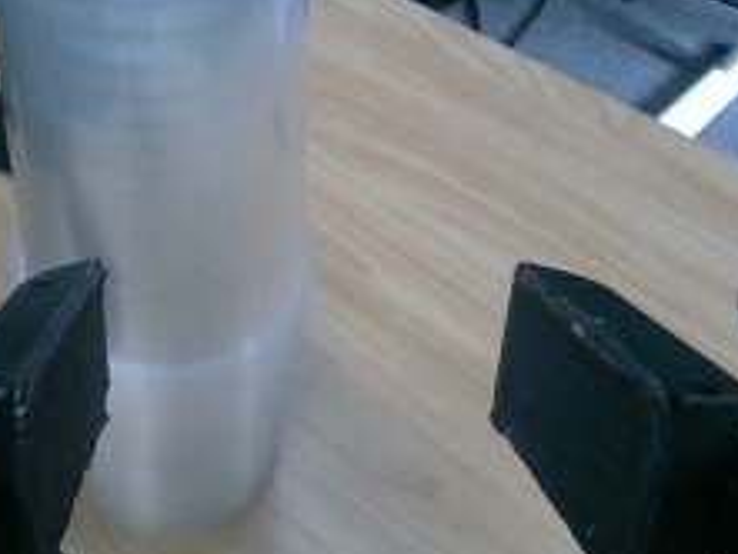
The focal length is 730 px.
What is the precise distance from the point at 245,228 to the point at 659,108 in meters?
1.55

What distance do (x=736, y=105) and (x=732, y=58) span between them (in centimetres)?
9.3

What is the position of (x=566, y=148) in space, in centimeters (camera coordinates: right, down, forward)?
(9.4, -6.3, 37.9)

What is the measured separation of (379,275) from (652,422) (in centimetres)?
22.9

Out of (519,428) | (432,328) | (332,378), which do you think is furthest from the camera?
(432,328)

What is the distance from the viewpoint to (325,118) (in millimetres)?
364

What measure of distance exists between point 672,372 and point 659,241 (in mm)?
285

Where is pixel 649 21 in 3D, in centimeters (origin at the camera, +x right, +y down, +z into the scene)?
(60.7, -56.6, 175.1)

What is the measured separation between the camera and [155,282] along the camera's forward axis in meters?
0.13

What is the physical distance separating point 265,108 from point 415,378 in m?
0.17

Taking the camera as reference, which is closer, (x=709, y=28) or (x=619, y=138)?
(x=619, y=138)

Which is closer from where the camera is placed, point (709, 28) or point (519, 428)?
point (519, 428)

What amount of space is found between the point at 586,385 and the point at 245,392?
9.7cm

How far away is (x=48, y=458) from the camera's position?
0.228ft

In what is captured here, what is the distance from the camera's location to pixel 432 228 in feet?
1.07

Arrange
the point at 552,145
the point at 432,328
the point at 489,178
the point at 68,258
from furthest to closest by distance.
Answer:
the point at 552,145 → the point at 489,178 → the point at 432,328 → the point at 68,258

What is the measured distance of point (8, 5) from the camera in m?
0.10

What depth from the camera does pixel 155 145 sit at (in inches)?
4.52

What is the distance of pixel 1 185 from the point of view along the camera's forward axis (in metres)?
0.30

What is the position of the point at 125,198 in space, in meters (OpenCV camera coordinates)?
(-0.042, -0.013, 0.119)

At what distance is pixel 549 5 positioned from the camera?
174.4cm

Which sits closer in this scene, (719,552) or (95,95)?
(719,552)

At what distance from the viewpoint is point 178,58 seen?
4.24 inches
